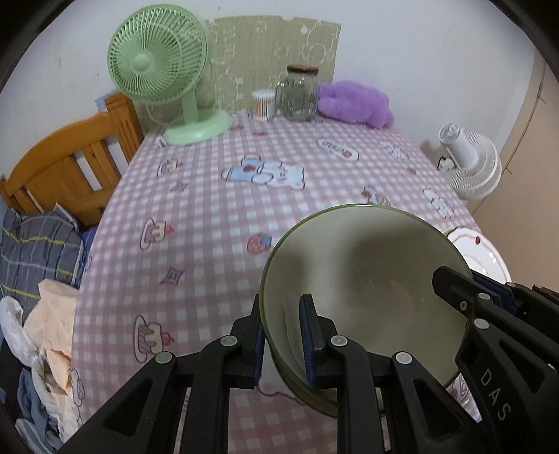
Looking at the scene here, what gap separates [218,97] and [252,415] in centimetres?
64.6

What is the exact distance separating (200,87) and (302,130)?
299 millimetres

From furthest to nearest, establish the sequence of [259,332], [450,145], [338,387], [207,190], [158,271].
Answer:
[450,145] > [207,190] > [158,271] > [259,332] > [338,387]

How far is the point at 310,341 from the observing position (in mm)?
80

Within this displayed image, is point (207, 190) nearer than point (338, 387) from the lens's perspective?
No

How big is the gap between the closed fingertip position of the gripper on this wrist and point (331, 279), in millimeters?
44

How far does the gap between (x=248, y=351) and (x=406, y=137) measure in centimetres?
64.5

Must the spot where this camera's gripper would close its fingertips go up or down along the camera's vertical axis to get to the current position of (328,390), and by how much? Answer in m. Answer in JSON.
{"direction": "down", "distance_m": 0.027}

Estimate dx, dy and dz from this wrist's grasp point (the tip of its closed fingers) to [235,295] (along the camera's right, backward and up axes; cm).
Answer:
(-4.8, -8.8, -1.9)

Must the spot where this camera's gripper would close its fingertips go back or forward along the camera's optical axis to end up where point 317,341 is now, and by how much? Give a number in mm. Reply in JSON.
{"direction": "back", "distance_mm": 52}

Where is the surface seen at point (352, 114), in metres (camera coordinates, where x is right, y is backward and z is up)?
(0.180, -0.453, 0.328)

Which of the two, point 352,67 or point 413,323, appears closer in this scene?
point 413,323

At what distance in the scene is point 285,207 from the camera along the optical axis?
0.29m

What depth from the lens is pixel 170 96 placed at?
11.31 inches

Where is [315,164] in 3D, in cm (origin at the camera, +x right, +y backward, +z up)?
(5.9, -35.6, 14.0)

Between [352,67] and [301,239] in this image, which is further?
[352,67]

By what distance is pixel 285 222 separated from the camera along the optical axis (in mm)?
277

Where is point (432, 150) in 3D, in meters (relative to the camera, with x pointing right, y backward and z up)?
(0.636, -0.682, 0.397)

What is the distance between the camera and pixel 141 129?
46.4cm

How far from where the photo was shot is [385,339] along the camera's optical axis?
132 mm

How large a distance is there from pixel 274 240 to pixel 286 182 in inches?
4.38

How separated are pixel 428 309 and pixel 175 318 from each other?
0.23 m

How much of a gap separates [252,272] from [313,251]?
0.367 ft

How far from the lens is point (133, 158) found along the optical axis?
36.8 cm

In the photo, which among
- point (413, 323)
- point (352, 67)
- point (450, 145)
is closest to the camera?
point (413, 323)

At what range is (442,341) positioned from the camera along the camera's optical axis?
9.3cm

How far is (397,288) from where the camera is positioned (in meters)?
0.14
